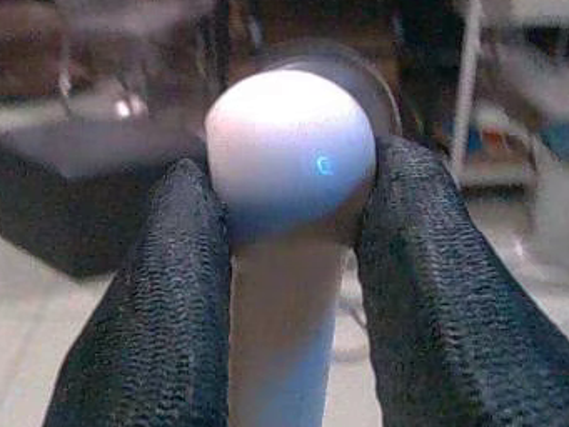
Who's closer to the camera, the surface at (501, 314) or the spot at pixel (287, 249)? -> surface at (501, 314)
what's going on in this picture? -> two dark textured gripper fingers are on either side of a pale object with a rounded top and a long body below it, with a blurry room behind.
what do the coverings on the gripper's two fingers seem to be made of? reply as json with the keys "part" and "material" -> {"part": "gripper finger coverings", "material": "textured fabric or rubber"}
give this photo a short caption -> dark gripper fingers around a pale rounded object
